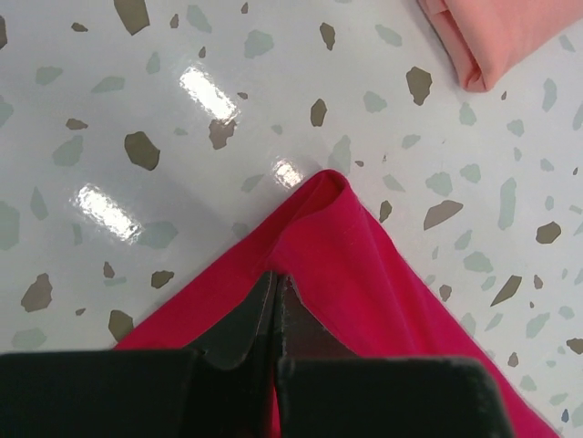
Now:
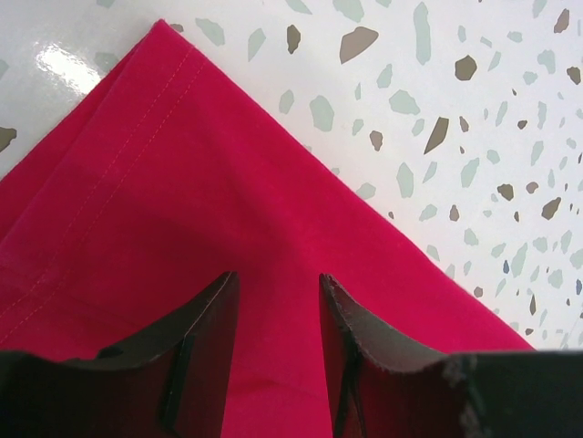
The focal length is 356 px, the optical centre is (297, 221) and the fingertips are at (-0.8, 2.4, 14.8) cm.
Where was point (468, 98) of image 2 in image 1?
[547, 259]
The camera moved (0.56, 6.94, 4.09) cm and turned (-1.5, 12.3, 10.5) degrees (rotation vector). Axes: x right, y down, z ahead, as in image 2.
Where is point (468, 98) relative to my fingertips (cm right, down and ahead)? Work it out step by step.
Match in image 1: (547, 259)
Lens distortion: small
Corrected for the turn = (547, 259) rotated by (1.5, -12.3, -10.5) degrees = (448, 211)
Parallax in y = 211 − 98 = 113 px
Pixels from centre = 211 − 221 = -10 px
Depth = (focal length × move down − pixels from centre × move ahead) ÷ parallax = (356 × 6.94 − (-10) × 4.09) ÷ 113 = (2470.64 − (-40.9)) ÷ 113 = 2511.54 ÷ 113 = 22.2 cm
Right of the camera ≈ 10.8 cm
Down from the camera ≈ -7.8 cm
From the fingertips = (right, down, depth) − fingertips = (10.8, -7.8, 22.2) − (-0.8, 2.4, 14.8) = (11.6, -10.2, 7.4) cm
Is that point where the fingertips would close? no
